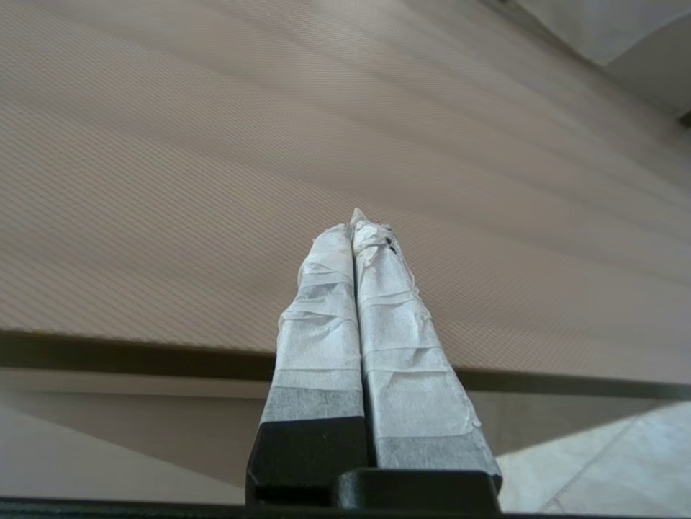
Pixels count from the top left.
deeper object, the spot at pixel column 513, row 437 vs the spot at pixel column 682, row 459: spot at pixel column 513, row 437
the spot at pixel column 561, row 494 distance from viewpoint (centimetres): 79.3
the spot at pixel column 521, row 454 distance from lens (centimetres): 86.8
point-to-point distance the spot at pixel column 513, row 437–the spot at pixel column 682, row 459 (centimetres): 27.7
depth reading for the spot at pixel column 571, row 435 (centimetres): 79.7
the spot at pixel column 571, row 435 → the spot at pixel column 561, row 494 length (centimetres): 10.0
